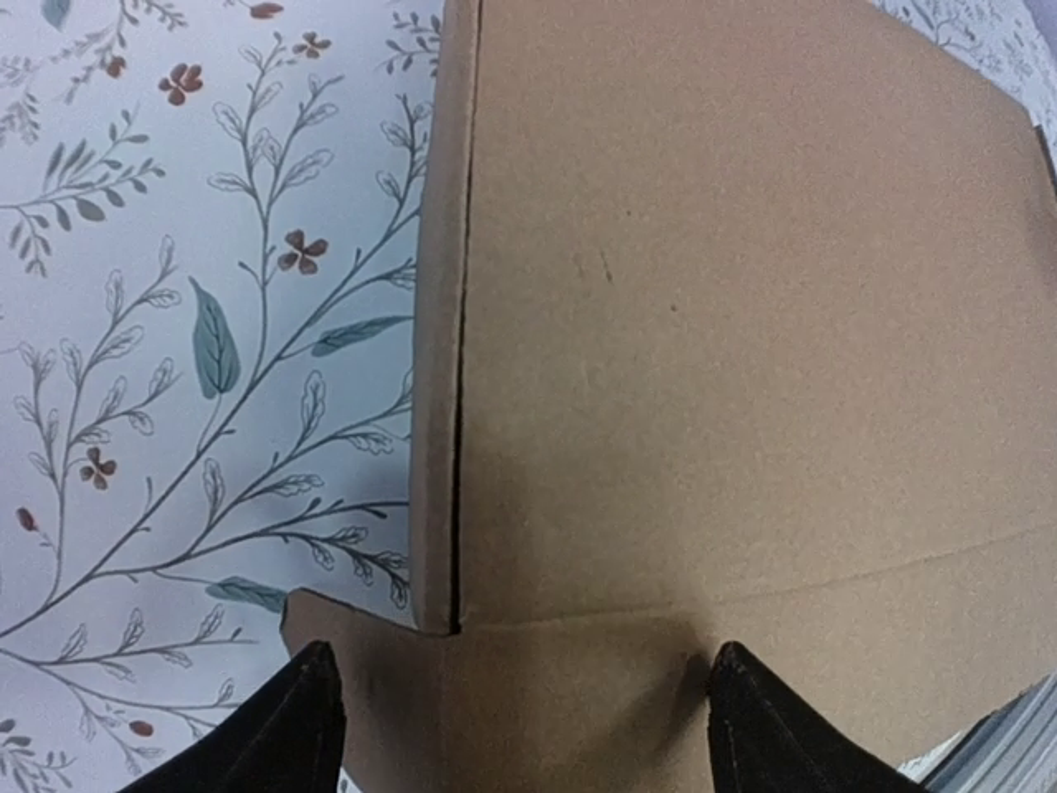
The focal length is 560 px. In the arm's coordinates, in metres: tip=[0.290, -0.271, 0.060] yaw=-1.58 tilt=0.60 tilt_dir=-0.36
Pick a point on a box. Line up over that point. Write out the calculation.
Box: at (735, 331)
Where the gripper would land: (525, 679)
Error right in the image ≈ 0.040 m
Error up in the image ≈ 0.064 m
Image right, in the arm's axes = (cos(yaw), sin(yaw)) = (cos(-1.58), sin(-1.58)) = (-0.009, -1.000)
Image up, in the arm's axes = (-sin(yaw), cos(yaw)) = (1.000, -0.009)
Move = error right · image right + error up · image up = 0.040 · (-0.009, -1.000) + 0.064 · (1.000, -0.009) = (0.064, -0.041) m
New position = tip + move = (0.290, -0.271) + (0.064, -0.041) = (0.354, -0.312) m
Distance to move = √(0.064² + (-0.041)²) = 0.076 m
Lined up already (within 0.02 m)? 0.076 ≥ 0.02, so no
